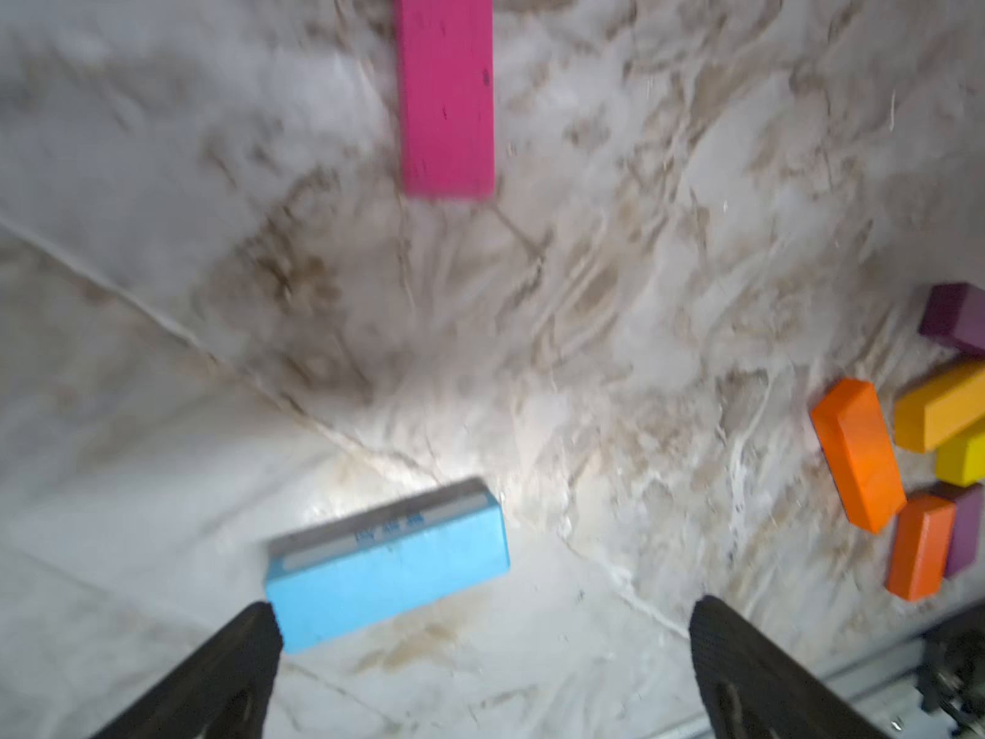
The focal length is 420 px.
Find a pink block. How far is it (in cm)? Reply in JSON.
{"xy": [444, 29], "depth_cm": 12.6}
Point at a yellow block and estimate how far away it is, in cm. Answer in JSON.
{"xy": [958, 396], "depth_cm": 24.1}
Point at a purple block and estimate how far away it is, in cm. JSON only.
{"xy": [966, 497], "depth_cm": 26.7}
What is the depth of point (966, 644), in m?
0.31
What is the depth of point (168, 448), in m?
0.13
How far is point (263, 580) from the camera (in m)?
0.15
